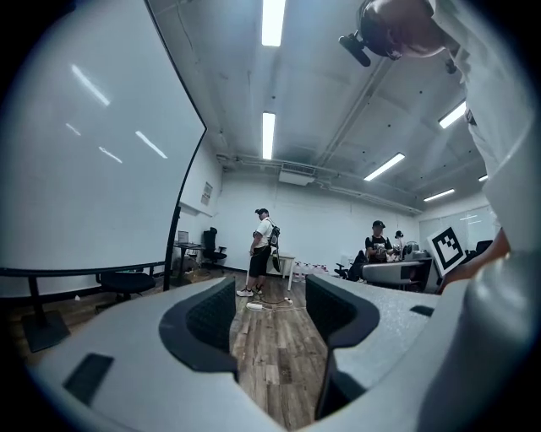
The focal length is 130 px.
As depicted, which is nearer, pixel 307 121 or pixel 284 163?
pixel 307 121

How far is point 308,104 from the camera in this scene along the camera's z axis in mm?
1986

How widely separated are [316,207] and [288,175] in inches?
58.49

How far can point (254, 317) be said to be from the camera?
1.500 m

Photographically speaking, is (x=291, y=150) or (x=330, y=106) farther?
(x=291, y=150)

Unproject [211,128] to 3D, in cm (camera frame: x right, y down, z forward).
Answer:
(-137.6, -198.7, 240.6)

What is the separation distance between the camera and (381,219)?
13.885ft

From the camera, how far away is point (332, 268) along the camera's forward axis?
3782 millimetres

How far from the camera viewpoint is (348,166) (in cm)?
384.2

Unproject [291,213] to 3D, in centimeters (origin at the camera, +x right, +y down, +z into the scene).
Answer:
(60.1, -7.2, 409.9)

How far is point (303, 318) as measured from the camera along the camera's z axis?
159.1 cm

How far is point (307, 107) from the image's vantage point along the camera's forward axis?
81.30 inches

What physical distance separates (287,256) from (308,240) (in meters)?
1.372

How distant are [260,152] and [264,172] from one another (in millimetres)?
904

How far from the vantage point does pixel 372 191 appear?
4.267 meters

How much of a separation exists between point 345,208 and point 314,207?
1184mm

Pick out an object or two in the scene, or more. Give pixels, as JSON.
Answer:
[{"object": "whiteboard", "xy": [92, 143]}]
